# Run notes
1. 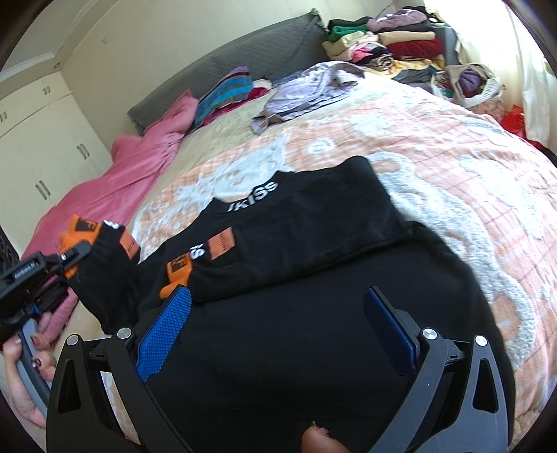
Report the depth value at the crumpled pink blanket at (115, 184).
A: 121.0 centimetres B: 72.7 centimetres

B

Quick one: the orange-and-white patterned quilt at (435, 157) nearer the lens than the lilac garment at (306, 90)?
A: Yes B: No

A

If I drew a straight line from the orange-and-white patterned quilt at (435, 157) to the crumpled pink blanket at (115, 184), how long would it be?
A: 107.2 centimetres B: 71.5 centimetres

A

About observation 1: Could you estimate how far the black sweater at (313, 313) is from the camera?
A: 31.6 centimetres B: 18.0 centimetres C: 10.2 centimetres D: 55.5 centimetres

B

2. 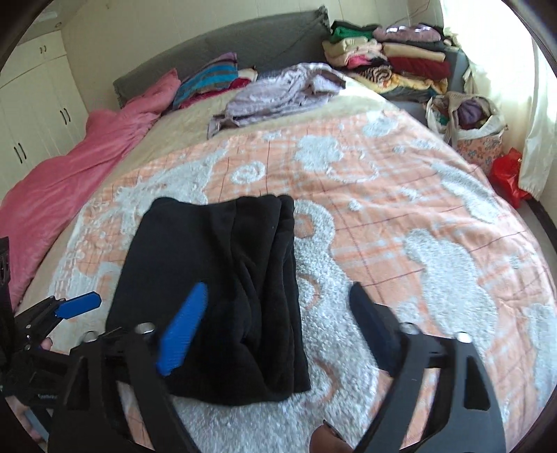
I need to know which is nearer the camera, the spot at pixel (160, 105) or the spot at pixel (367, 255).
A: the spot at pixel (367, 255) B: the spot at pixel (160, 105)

A

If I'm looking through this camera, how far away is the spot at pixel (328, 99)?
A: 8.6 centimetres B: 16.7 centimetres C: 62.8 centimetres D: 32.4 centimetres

C

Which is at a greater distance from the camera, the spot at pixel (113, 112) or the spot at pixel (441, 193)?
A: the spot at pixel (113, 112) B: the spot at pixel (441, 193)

A

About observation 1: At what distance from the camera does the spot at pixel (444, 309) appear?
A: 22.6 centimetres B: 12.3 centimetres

B

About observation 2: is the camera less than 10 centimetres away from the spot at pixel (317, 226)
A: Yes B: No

B

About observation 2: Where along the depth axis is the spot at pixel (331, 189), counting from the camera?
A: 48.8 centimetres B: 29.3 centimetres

B

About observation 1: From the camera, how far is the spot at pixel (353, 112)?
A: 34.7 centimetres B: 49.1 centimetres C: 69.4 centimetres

B

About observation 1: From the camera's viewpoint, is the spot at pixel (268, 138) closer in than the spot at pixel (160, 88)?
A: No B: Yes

B

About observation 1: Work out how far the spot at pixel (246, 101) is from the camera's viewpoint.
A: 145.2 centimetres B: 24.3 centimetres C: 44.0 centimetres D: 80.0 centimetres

A

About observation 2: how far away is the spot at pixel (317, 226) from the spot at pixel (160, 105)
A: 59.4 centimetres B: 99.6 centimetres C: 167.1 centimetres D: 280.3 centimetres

C

